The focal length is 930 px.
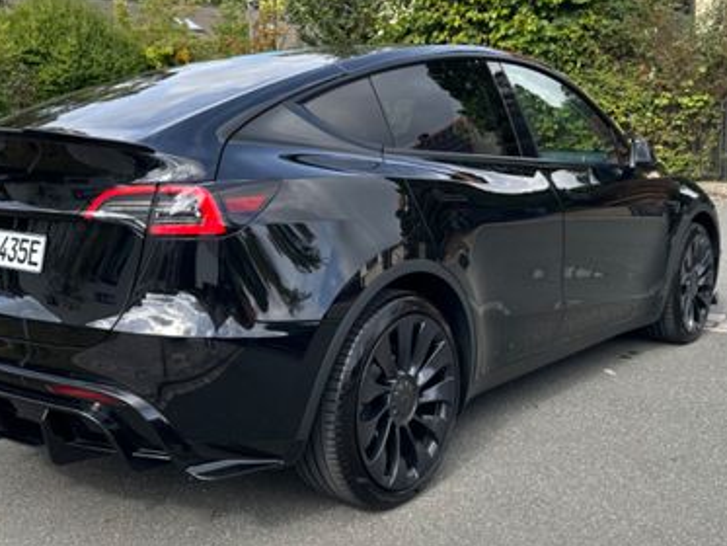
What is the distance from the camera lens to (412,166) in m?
3.39

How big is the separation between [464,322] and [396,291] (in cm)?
43

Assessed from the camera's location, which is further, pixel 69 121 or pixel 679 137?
pixel 679 137

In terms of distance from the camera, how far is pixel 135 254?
2.74 meters

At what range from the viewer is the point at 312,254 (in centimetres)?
294

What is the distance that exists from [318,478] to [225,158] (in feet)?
3.69

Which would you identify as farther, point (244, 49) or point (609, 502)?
point (244, 49)

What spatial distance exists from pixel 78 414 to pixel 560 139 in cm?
255

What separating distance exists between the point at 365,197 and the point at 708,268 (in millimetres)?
3208

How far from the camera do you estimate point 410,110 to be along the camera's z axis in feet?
11.7

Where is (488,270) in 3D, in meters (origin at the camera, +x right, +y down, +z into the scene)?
(0.48, -0.01, 3.65)

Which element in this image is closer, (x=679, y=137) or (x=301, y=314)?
(x=301, y=314)

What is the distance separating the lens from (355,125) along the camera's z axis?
3.32 metres

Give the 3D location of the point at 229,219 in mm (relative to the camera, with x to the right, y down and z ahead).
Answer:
(-402, -160, 2761)

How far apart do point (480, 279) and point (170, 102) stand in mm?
1346

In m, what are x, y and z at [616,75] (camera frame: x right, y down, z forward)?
(3.54, -2.77, 13.15)

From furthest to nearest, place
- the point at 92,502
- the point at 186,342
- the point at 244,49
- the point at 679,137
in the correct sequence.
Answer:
the point at 244,49 → the point at 679,137 → the point at 92,502 → the point at 186,342

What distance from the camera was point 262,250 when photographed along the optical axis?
9.26 feet

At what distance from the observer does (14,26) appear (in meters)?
26.2

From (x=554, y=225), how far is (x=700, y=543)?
1.45m

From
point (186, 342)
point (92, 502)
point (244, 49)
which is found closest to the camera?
point (186, 342)

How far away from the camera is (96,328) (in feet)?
9.12

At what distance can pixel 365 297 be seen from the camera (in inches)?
121
